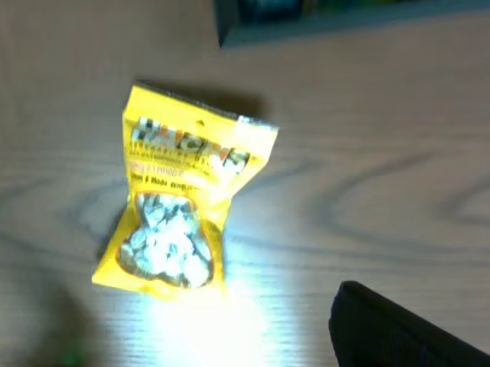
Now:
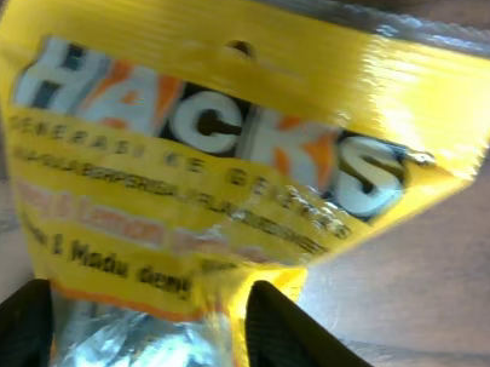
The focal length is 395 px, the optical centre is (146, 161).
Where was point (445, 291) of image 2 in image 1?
[287, 217]
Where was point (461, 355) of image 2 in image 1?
[295, 246]
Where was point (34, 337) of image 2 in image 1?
on the gripper
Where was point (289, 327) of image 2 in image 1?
on the gripper
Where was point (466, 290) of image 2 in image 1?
[294, 217]
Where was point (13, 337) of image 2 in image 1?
on the gripper
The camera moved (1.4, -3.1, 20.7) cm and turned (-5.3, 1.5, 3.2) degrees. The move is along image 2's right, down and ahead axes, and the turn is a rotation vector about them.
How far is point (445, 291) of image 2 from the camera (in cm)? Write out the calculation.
Same point in image 1: (287, 217)
Lens distortion: small
With the camera's turn undone = (287, 217) rotated by (5.3, -1.5, -3.2) degrees = (276, 172)
Parallax in x = 276 - 445 = -169 px
Pixels from centre = 276 - 146 = 130 px
Depth = (focal length * move right - pixels from centre * move ahead) / parallax = (395 * 1.4 - 130 * 20.7) / (-169) = (553 - 2691) / (-169) = -2138 / (-169) = 12.7 cm
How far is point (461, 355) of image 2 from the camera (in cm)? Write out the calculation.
Same point in image 1: (295, 246)
Lens distortion: small
With the camera's turn undone = (295, 246) rotated by (5.3, -1.5, -3.2) degrees = (285, 200)
Parallax in x = 285 - 461 = -176 px
Pixels from centre = 285 - 146 = 139 px
Depth = (focal length * move right - pixels from centre * move ahead) / parallax = (395 * 1.4 - 139 * 20.7) / (-176) = (553 - 2877.3) / (-176) = -2324.3 / (-176) = 13.2 cm
